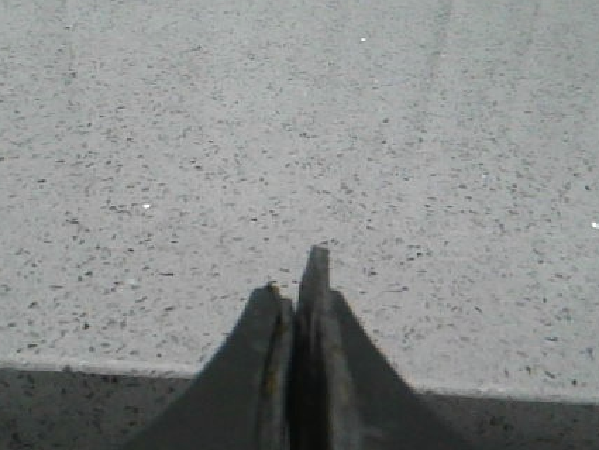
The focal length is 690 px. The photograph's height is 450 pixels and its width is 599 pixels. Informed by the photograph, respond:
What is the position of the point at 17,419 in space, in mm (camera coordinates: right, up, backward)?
(-72, -50, -183)

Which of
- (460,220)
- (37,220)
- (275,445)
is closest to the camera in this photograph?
(275,445)

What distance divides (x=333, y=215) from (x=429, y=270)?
40 millimetres

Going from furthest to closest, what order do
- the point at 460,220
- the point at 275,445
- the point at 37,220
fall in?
the point at 460,220
the point at 37,220
the point at 275,445

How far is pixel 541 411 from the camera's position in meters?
0.183

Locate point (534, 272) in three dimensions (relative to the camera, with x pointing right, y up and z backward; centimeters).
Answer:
(7.5, -1.5, -22.3)

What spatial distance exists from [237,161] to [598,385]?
0.473ft

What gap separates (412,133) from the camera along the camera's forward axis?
0.294 m

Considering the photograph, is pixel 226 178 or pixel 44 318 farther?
pixel 226 178

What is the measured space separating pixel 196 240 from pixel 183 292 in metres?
0.025

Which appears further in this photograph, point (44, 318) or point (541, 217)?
point (541, 217)

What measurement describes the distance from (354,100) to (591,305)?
145mm

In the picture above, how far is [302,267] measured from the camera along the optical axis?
0.709 feet

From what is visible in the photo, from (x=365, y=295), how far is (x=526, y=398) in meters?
0.052

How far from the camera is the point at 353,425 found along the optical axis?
7.6 cm

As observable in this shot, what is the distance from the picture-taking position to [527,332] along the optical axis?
7.91 inches

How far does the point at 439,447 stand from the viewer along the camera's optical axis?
7.3 cm

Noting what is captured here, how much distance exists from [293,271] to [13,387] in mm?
83

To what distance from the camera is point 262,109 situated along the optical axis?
0.983 feet

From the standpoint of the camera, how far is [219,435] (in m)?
0.074

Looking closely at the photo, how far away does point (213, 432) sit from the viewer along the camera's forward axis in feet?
0.244

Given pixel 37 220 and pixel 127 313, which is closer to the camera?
pixel 127 313

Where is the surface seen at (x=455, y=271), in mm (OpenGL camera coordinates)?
(50, -15, -220)
